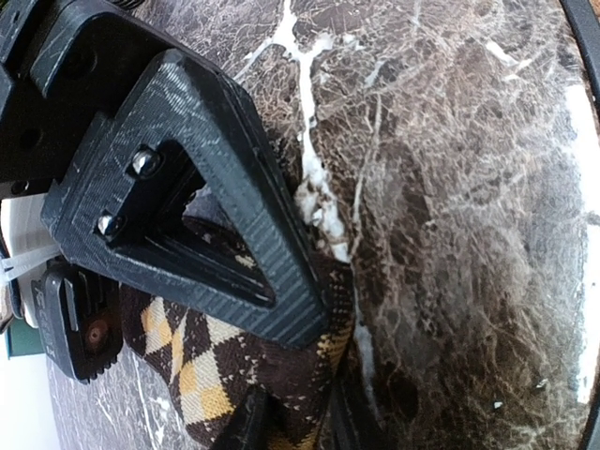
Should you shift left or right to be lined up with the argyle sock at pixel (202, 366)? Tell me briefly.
Confirmed: left.
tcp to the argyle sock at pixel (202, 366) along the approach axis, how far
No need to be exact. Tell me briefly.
I'd say 1 in.
